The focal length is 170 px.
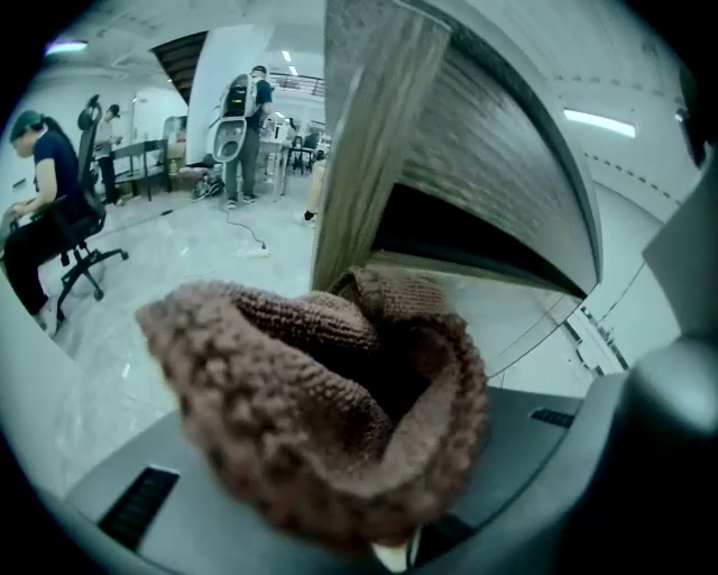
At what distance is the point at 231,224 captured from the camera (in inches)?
49.79

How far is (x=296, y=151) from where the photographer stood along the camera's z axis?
2328 mm

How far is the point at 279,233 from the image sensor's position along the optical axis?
1309 millimetres

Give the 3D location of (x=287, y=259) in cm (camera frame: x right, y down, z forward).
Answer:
(-51.2, -17.8, 112.1)

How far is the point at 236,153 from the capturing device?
3.730ft

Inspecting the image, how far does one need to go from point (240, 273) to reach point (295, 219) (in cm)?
80.6

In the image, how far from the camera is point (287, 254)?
115.8 centimetres

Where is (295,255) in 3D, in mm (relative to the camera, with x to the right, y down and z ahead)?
(-473, -216, 1167)

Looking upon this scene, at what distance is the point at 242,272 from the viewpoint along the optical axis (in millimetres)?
949

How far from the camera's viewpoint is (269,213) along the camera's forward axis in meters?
1.490

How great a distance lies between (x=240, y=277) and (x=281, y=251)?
0.362m

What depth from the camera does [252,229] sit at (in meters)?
1.269

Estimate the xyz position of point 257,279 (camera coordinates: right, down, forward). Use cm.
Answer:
(-63.6, -3.9, 94.5)

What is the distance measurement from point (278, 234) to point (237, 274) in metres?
0.528

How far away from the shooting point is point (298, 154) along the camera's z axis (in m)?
2.421

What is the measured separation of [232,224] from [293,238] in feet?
2.071
